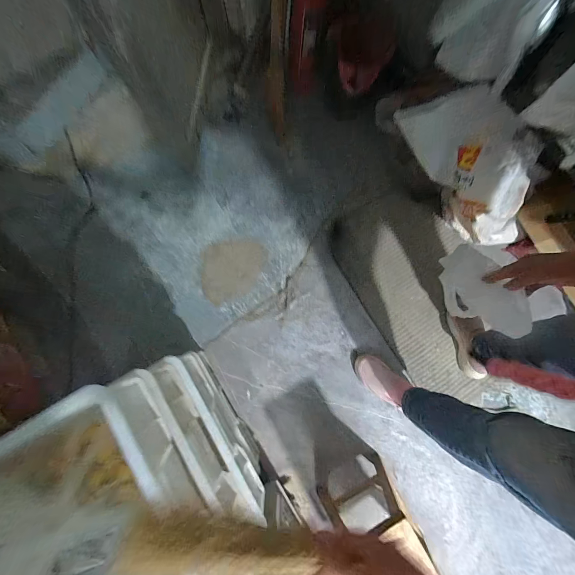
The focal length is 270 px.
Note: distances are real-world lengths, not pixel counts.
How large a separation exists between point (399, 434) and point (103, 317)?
1.072 meters

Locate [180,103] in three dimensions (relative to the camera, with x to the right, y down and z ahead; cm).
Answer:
(-37.0, -64.2, 92.2)

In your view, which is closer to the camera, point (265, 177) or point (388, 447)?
point (388, 447)

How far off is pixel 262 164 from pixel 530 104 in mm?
823

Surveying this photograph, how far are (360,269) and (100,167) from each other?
40.75 inches

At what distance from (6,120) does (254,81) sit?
0.875 m

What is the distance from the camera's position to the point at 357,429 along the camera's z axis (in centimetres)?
93.2

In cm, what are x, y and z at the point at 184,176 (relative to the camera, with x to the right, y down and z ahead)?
(-38.0, -41.5, 99.9)

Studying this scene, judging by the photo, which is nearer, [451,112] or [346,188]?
[451,112]

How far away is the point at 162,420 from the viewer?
496 millimetres

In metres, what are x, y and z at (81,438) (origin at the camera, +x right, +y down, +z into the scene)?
(-0.330, 0.239, 0.450)

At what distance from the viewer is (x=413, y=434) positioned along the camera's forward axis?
920 millimetres

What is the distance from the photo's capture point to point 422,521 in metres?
0.896

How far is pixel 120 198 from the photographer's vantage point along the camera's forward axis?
100.4cm

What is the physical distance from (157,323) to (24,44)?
0.891 meters

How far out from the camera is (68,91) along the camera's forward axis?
34.72 inches

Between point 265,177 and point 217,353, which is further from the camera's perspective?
point 265,177

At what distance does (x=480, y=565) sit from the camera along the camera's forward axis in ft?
2.864

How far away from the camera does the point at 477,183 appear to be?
809 mm

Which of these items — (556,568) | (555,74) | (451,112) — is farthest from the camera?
(556,568)

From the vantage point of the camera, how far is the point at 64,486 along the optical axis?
404 millimetres

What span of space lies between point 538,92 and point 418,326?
687mm

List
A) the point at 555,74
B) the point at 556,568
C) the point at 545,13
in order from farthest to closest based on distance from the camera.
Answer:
the point at 556,568
the point at 555,74
the point at 545,13
